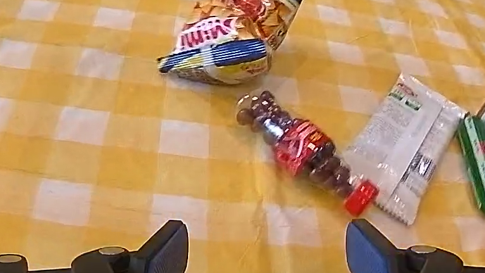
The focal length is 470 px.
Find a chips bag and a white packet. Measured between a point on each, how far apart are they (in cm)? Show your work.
Chips bag: at (228, 40), depth: about 27.8 cm
White packet: at (406, 143), depth: about 30.5 cm
Gap in the image plane: about 13.2 cm
Depth gap = 30.5 - 27.8 = 2.7 cm
Straight-line distance = sqrt(gap in the image plane^2 + depth gap^2) = sqrt(13.2^2 + 2.7^2) = 13.5 cm
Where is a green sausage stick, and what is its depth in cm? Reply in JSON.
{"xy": [484, 165], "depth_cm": 29.5}
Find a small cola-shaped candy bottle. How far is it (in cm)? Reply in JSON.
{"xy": [301, 149], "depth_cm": 26.0}
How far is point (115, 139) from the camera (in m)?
0.26
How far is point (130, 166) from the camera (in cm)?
25.4
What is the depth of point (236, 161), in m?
0.28
